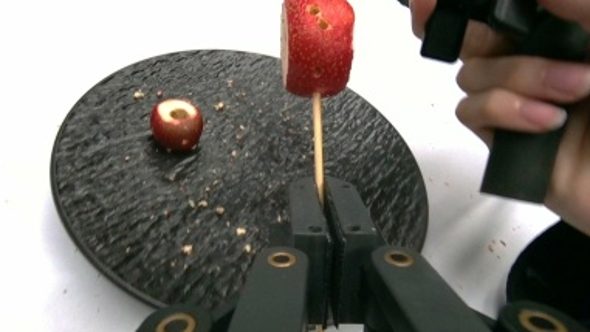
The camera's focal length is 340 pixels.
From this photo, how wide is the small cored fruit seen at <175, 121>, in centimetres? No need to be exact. Something like 3 cm.
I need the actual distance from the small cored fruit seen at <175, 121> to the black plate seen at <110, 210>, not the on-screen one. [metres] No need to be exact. They're about 0.06 m apart.
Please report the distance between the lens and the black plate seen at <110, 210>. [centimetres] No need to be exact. About 15 cm from the camera.
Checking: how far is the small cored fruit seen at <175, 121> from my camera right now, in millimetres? Somewhere near 185 mm.
